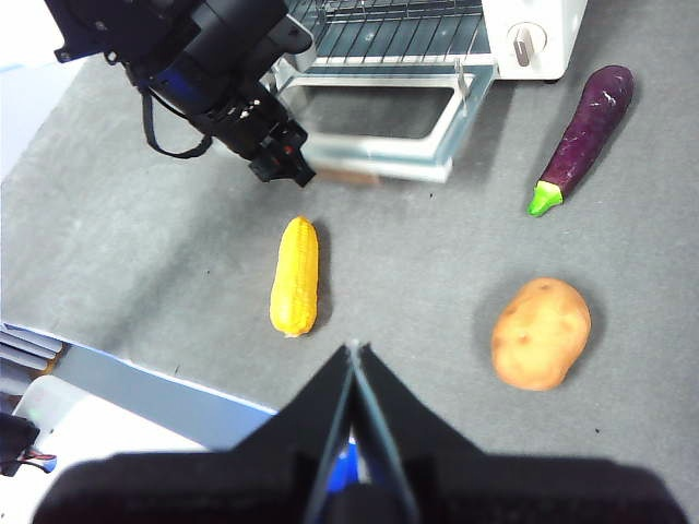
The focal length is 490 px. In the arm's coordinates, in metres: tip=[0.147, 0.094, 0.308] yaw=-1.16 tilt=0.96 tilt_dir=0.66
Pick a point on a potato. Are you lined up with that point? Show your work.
Potato: at (541, 332)
Where the gripper would land if it went straight down: (485, 492)
Offset right in the picture ~ 0.060 m
Offset up in the picture ~ 0.098 m
Picture right, in the arm's axes = (cos(yaw), sin(yaw)) = (cos(-1.16), sin(-1.16)) = (0.399, -0.917)
Picture up, in the arm's axes = (-sin(yaw), cos(yaw)) = (0.917, 0.399)
Move = offset right * picture right + offset up * picture up = 0.060 * (0.399, -0.917) + 0.098 * (0.917, 0.399) = (0.114, -0.016) m
New position = tip + move = (0.147, 0.094) + (0.114, -0.016) = (0.261, 0.078) m
Distance to move = sqrt(0.114**2 + (-0.016)**2) = 0.115 m
Lined up (within 0.02 m)? 0.115 >= 0.02, so no
